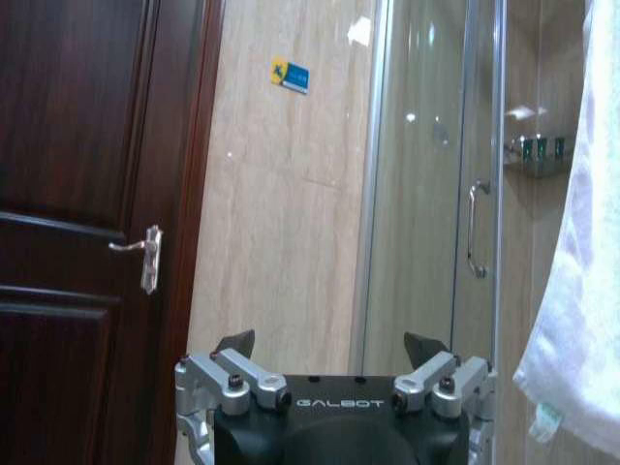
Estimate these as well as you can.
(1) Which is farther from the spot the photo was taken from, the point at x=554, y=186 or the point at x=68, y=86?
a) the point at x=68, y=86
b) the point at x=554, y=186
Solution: b
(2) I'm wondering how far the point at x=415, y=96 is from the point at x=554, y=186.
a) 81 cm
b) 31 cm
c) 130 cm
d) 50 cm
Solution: a
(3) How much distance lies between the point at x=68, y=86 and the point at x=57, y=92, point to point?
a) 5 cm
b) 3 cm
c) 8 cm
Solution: b
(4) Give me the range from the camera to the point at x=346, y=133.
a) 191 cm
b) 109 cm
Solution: b
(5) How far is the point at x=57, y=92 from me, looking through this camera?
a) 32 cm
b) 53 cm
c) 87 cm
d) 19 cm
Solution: c
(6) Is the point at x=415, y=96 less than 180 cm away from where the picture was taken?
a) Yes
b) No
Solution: a
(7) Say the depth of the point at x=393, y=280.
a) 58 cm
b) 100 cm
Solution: b
